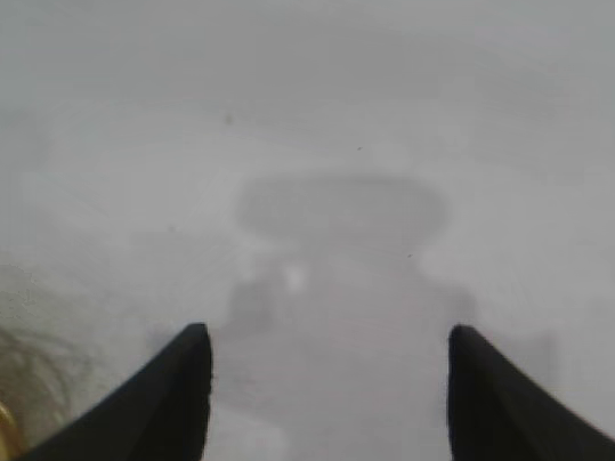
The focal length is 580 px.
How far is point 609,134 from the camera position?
0.262 meters

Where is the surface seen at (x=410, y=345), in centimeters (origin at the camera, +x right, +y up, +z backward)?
(4.5, -5.1, -25.8)

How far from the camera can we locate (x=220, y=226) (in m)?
0.267

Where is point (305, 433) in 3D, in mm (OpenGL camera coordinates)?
(-1, -87, -256)

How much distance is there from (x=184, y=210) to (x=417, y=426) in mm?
140

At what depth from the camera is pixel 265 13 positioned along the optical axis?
27.6 cm

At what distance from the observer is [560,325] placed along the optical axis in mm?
255

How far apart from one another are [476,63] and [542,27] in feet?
0.116

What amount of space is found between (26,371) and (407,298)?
17.0cm

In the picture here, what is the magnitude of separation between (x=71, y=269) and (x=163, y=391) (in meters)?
0.194

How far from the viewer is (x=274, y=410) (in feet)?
0.846

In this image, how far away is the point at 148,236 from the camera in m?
0.269

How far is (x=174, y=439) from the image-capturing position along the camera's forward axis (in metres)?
0.098

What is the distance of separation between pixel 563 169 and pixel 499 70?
5.4 centimetres

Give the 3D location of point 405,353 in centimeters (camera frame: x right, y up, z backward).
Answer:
(4.3, -5.4, -25.8)

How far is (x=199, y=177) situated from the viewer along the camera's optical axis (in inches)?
10.63

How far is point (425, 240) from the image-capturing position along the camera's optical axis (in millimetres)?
262

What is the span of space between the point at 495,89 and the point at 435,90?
2.8 centimetres
